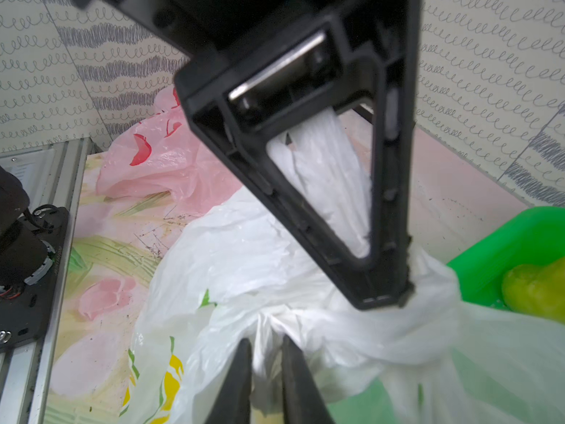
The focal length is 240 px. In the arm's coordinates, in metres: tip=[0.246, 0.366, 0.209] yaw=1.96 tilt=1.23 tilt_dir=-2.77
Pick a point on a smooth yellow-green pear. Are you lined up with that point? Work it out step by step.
Smooth yellow-green pear: pixel (547, 291)
Where the gripper would land, going straight down: (265, 350)
Gap right in the image ~ 0.296 m
Gap up in the image ~ 0.089 m
Image right, in the arm's axes = (cos(yaw), sin(yaw)) = (cos(1.96), sin(1.96)) = (-0.379, 0.925)
Image up, in the arm's axes = (-sin(yaw), cos(yaw)) = (-0.925, -0.379)
Move = gap right * image right + gap up * image up = 0.296 * (-0.379, 0.925) + 0.089 * (-0.925, -0.379) = (-0.195, 0.240) m
Target = tip + move = (0.246, 0.366) + (-0.195, 0.240) = (0.051, 0.606) m
Distance to move = sqrt((-0.195)**2 + 0.240**2) = 0.309 m
Lined up (within 0.02 m)? 0.309 >= 0.02, so no
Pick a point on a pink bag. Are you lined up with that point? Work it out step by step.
Pink bag: pixel (159, 159)
Where the gripper would land, going straight down: (265, 350)
Gap right in the image ~ -0.152 m
Gap up in the image ~ 0.274 m
Image right, in the arm's axes = (cos(yaw), sin(yaw)) = (cos(1.96), sin(1.96)) = (-0.379, 0.925)
Image up, in the arm's axes = (-sin(yaw), cos(yaw)) = (-0.925, -0.379)
Move = gap right * image right + gap up * image up = -0.152 * (-0.379, 0.925) + 0.274 * (-0.925, -0.379) = (-0.196, -0.244) m
Target = tip + move = (0.246, 0.366) + (-0.196, -0.244) = (0.050, 0.122) m
Distance to move = sqrt((-0.196)**2 + (-0.244)**2) = 0.313 m
Lined up (within 0.02 m)? 0.313 >= 0.02, so no
